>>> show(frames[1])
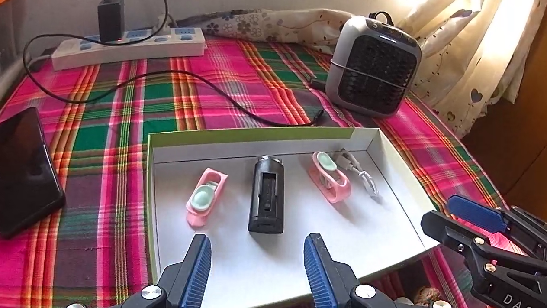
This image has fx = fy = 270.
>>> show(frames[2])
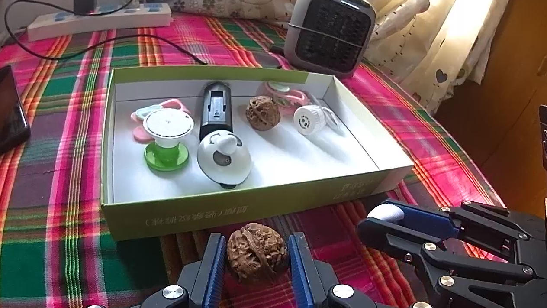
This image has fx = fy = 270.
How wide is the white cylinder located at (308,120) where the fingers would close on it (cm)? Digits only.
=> 3.1
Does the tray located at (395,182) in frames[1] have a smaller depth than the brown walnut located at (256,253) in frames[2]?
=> No
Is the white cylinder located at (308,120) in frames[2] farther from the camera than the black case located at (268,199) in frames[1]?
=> Yes
